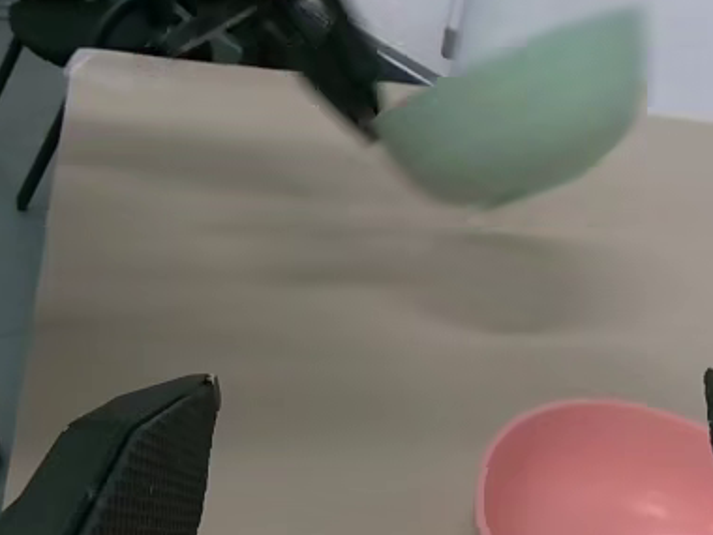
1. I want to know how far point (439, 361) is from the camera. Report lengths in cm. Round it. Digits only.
37
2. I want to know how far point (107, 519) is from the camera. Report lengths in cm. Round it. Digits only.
7
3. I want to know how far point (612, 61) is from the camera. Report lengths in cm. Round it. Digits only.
33
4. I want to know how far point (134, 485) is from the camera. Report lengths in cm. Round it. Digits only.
7
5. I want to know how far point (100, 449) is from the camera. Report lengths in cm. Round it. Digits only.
7
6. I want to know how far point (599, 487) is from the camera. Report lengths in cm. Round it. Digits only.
28
